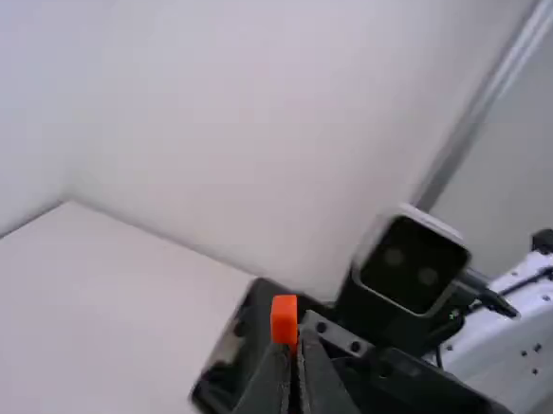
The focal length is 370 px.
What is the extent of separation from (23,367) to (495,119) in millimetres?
994

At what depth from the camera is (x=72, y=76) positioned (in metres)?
0.76

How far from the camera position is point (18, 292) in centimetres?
62.3

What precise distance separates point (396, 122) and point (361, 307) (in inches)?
29.51

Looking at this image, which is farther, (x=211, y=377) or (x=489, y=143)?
(x=489, y=143)

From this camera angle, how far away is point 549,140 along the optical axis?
0.83 meters

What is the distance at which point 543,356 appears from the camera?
345mm

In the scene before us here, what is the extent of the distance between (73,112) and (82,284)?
1.232ft

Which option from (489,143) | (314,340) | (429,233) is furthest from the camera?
(489,143)

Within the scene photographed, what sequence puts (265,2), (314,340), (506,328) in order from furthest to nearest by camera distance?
(265,2), (506,328), (314,340)

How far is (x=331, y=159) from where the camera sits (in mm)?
888

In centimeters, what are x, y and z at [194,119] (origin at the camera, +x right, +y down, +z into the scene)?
(-18.8, -20.1, 87.0)

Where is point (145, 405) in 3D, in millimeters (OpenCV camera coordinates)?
(-190, 287, 533)

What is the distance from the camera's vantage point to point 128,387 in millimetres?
546

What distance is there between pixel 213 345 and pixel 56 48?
1.995 feet

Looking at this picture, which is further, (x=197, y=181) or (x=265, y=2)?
(x=197, y=181)

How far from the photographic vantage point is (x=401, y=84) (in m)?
0.82

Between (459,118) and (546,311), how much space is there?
645 millimetres

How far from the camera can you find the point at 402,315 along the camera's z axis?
180 millimetres

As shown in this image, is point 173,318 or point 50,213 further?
point 50,213

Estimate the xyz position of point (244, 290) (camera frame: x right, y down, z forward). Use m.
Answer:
(-0.079, 0.206, 0.913)

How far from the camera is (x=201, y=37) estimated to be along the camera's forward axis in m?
0.81

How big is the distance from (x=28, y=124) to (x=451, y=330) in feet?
2.47
